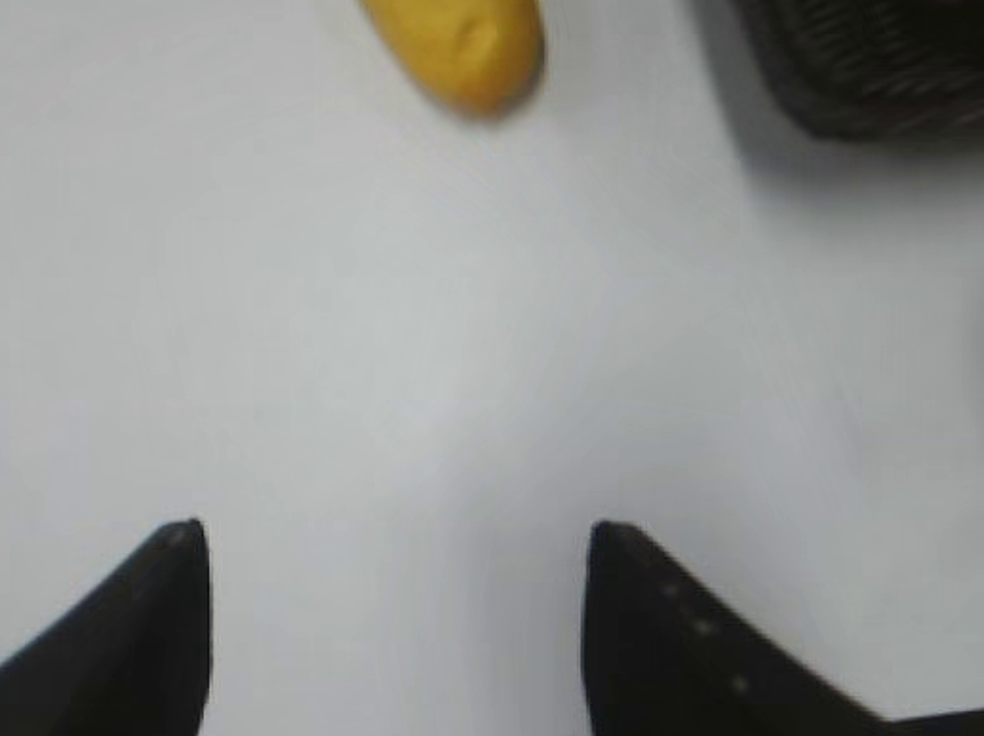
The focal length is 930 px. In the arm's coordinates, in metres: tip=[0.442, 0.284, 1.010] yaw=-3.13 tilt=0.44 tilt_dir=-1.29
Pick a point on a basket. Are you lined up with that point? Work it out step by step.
Basket: pixel (830, 44)
Going straight down, the gripper lands at: (461, 453)
Error right in the image ≈ 0.119 m
Error up in the image ≈ 0.137 m
Image right, in the arm's axes = (cos(yaw), sin(yaw)) = (cos(-3.13), sin(-3.13)) = (-1.000, -0.012)
Image up, in the arm's axes = (-sin(yaw), cos(yaw)) = (0.012, -1.000)
Move = error right * image right + error up * image up = 0.119 * (-1.000, -0.012) + 0.137 * (0.012, -1.000) = (-0.117, -0.138) m
Goal = tip + move = (0.442, 0.284) + (-0.117, -0.138) = (0.325, 0.146) m
Length of the move = sqrt((-0.117)^2 + (-0.138)^2) = 0.181 m
Lined up (within 0.02 m)? 0.181 >= 0.02, so no
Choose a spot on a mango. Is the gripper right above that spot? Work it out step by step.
Mango: pixel (442, 6)
Going straight down, the gripper lands at: (461, 453)
Error right in the image ≈ -0.006 m
Error up in the image ≈ 0.161 m
Image right, in the arm's axes = (cos(yaw), sin(yaw)) = (cos(-3.13), sin(-3.13)) = (-1.000, -0.012)
Image up, in the arm's axes = (-sin(yaw), cos(yaw)) = (0.012, -1.000)
Move = error right * image right + error up * image up = -0.006 * (-1.000, -0.012) + 0.161 * (0.012, -1.000) = (0.008, -0.161) m
Goal = tip + move = (0.442, 0.284) + (0.008, -0.161) = (0.450, 0.123) m
Length of the move = sqrt(0.008^2 + (-0.161)^2) = 0.161 m
Lined up (within 0.02 m)? 0.161 >= 0.02, so no
